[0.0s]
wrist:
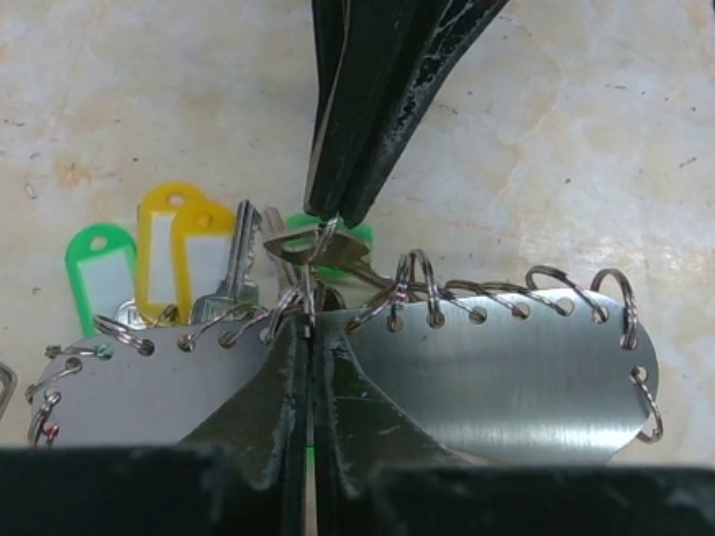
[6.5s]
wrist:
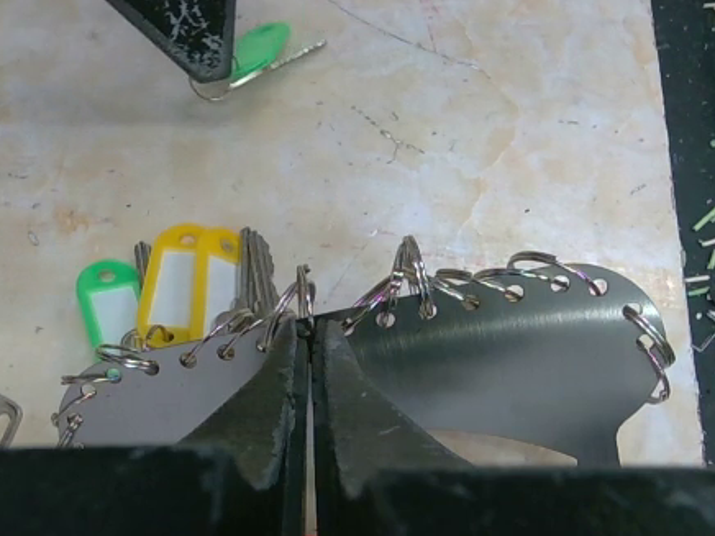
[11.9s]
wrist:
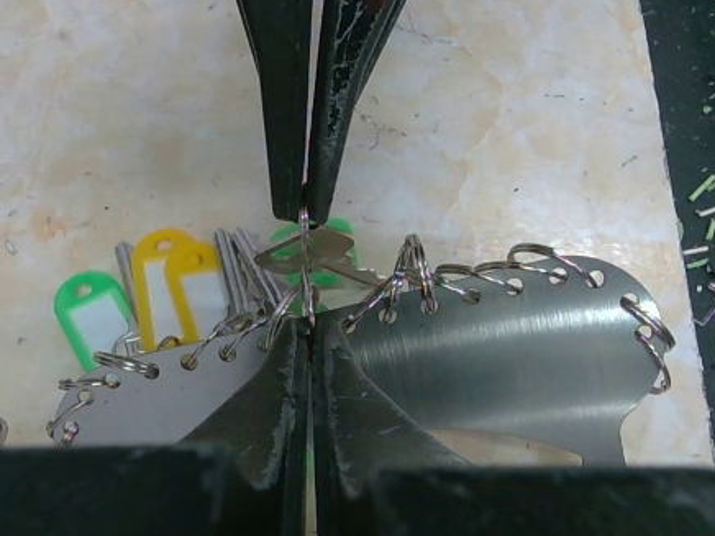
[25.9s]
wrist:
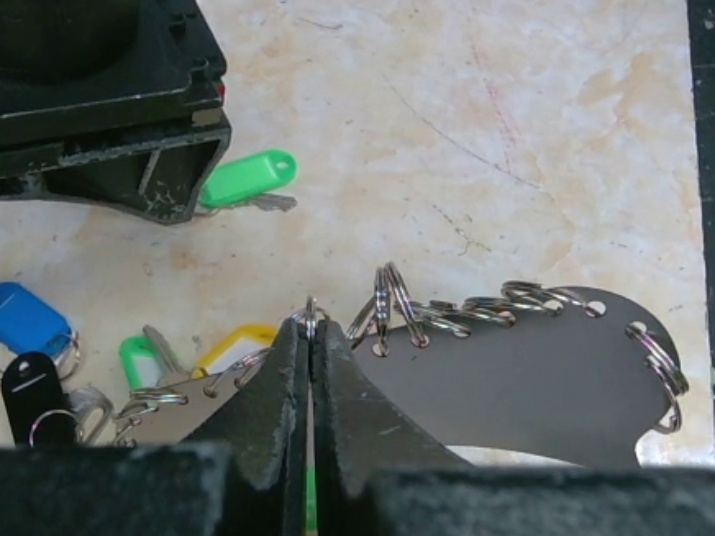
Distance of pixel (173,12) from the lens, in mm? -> Roughly 189 mm
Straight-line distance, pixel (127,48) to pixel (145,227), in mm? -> Roughly 120 mm
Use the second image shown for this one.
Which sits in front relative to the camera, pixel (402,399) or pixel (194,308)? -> Pixel (402,399)
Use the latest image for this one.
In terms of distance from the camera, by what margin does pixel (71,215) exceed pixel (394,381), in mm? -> Roughly 57 mm
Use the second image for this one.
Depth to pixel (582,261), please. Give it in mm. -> Roughly 211 mm
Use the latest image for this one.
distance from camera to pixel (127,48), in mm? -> Roughly 172 mm
